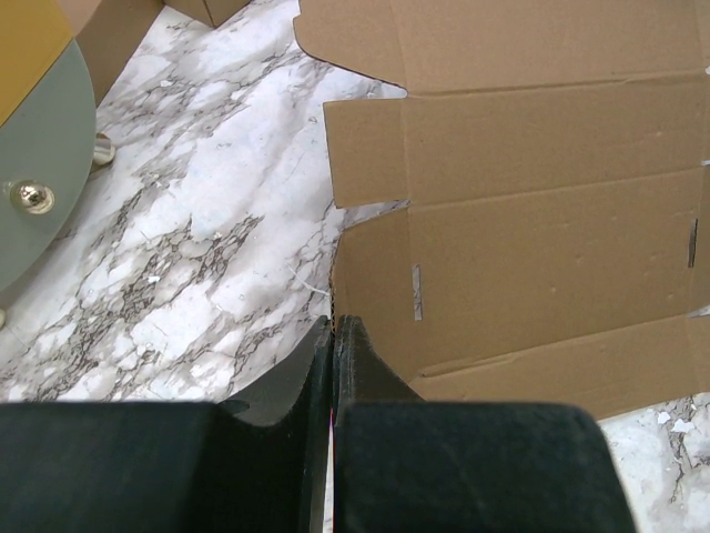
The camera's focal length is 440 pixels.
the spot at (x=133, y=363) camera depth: 28.9 centimeters.
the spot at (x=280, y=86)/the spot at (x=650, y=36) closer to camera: The spot at (x=650, y=36).
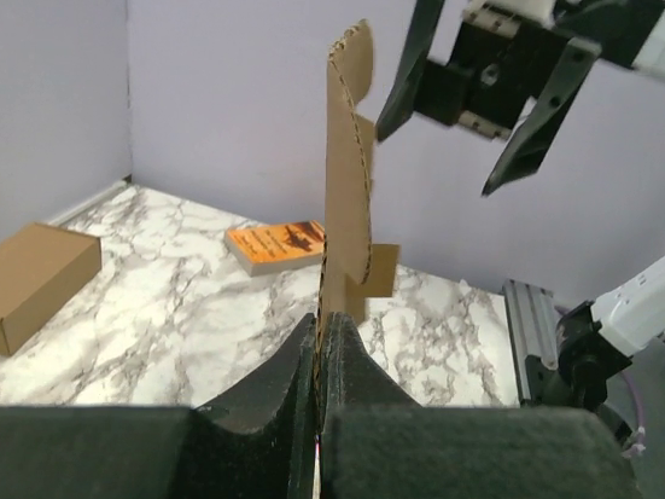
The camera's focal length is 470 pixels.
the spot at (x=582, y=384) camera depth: 53.2 centimeters.
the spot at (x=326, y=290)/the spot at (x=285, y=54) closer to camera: The spot at (x=326, y=290).
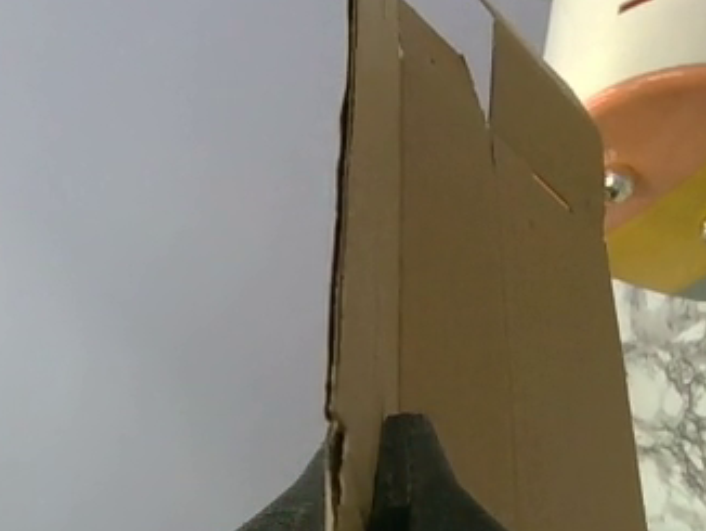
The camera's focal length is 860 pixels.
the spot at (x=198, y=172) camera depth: 91.7 centimeters.
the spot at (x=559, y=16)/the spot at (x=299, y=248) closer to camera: The spot at (x=559, y=16).
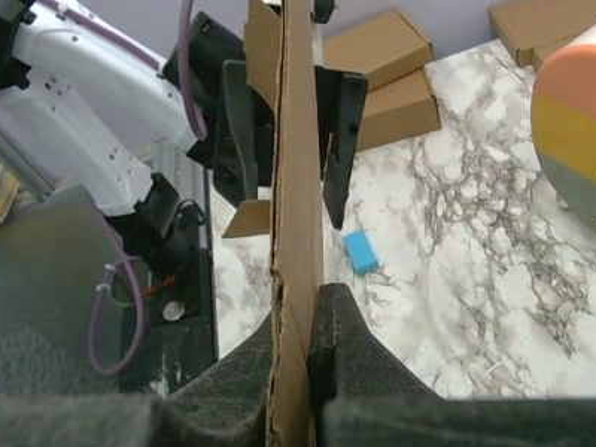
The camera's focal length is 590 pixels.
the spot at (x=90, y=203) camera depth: 100.2 centimeters.
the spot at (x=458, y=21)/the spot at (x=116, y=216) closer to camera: The spot at (x=116, y=216).
